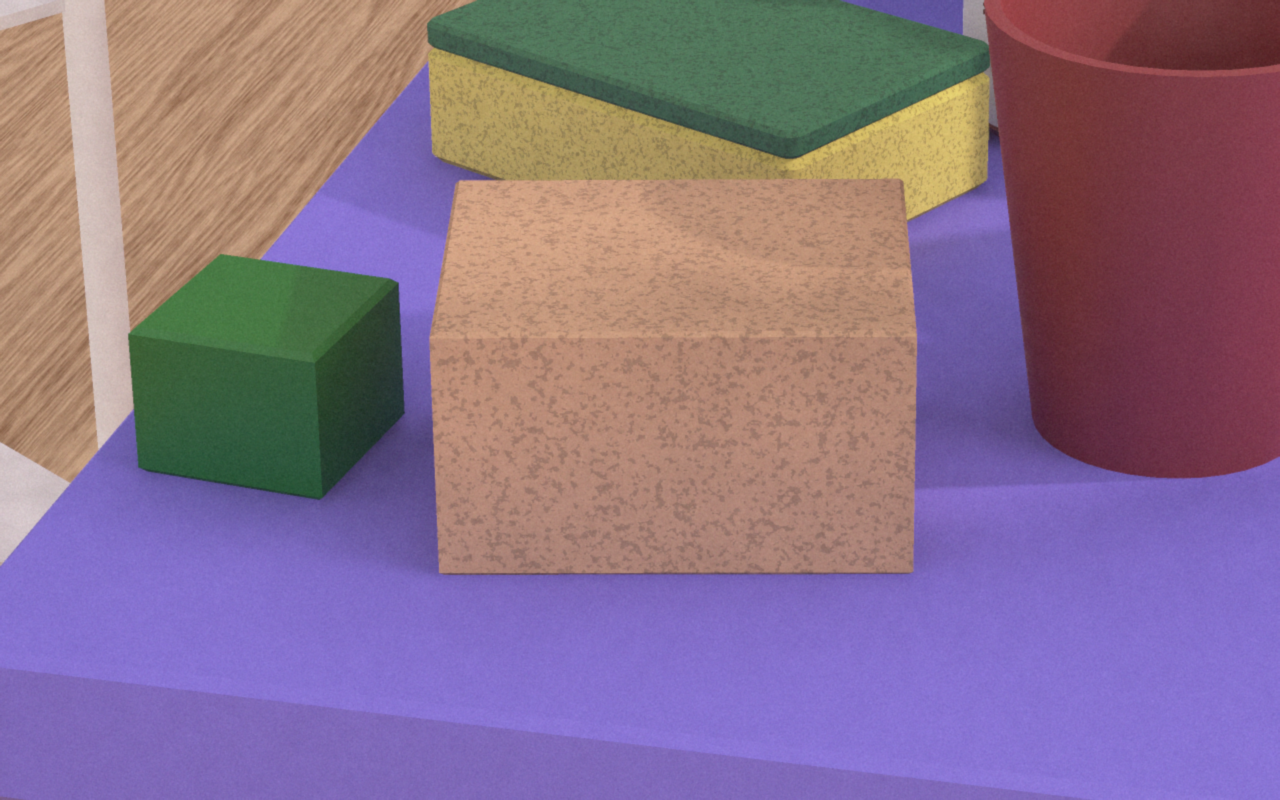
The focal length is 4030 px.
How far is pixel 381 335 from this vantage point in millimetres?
750

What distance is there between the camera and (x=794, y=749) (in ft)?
2.151

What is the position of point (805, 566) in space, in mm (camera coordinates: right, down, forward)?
(29, 29, 707)

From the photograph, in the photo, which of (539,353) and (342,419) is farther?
(342,419)

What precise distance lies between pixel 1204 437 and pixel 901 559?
0.067m

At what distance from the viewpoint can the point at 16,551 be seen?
2.365ft

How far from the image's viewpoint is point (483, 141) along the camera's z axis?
2.847 feet

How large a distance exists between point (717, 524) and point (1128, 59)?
0.131m

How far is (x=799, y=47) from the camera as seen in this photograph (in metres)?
0.850

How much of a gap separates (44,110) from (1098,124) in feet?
6.214

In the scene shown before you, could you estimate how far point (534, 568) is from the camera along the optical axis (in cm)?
70.8

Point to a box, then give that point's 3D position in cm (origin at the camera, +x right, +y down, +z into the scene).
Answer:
[675,378], at (0.6, -0.4, 69.2)

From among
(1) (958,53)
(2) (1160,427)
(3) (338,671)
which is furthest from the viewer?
(1) (958,53)

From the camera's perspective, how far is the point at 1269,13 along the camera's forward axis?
2.472ft

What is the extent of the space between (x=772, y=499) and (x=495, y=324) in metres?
0.057

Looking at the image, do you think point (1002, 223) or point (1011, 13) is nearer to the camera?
point (1011, 13)

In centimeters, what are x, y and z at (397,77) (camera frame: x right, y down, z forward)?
(-15.5, -20.7, 258.0)

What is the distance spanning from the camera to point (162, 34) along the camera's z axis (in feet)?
8.716
